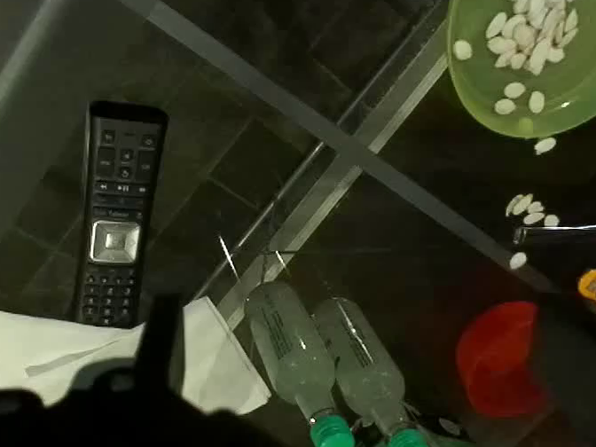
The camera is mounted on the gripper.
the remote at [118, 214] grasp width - 5 cm
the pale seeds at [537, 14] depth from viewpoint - 47 cm
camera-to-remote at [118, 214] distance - 45 cm
